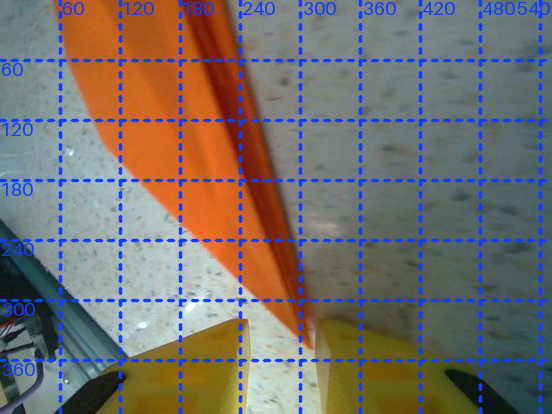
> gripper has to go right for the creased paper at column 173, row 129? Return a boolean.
False
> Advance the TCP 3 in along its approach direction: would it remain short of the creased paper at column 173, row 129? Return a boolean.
False
